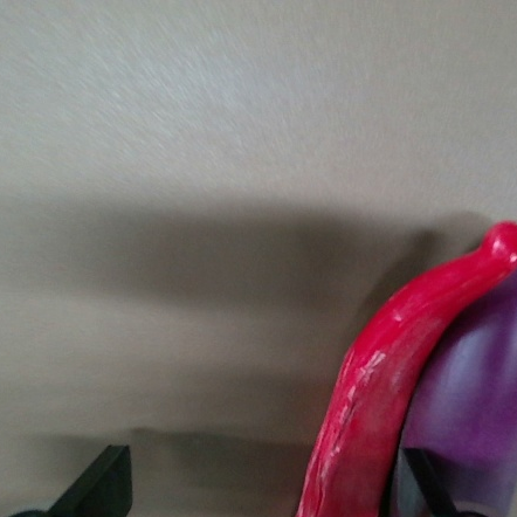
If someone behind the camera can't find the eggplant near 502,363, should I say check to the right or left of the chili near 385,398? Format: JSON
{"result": "right"}
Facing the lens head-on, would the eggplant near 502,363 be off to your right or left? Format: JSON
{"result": "left"}
